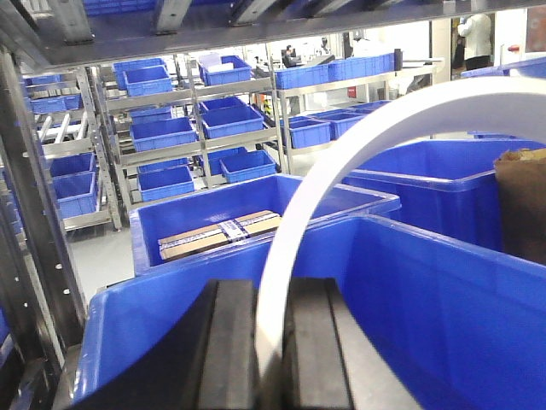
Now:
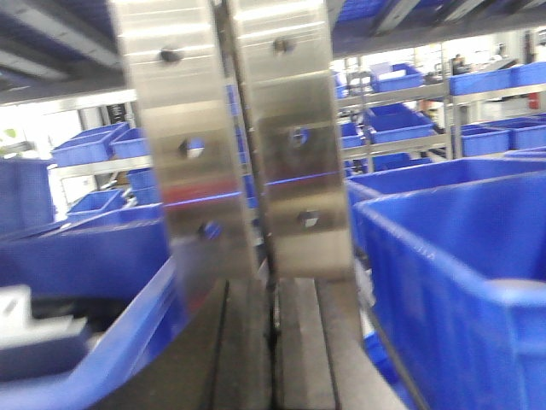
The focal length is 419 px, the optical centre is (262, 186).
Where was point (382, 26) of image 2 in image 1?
[160, 24]
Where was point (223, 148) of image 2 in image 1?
out of view
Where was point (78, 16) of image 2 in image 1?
out of view
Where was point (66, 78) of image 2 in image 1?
out of view
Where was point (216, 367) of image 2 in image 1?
on the gripper
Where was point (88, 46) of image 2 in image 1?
out of view
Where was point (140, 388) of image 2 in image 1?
on the gripper
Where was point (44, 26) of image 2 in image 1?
out of view
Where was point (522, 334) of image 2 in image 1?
out of view
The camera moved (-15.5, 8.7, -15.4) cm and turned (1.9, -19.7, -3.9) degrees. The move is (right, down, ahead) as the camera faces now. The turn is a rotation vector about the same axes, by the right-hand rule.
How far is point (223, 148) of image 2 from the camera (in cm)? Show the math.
In image 1: out of view, so can't triangulate
Depth by eye: about 23.8 cm
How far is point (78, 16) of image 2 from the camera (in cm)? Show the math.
In image 1: out of view, so can't triangulate
Depth by eye: about 69.2 cm
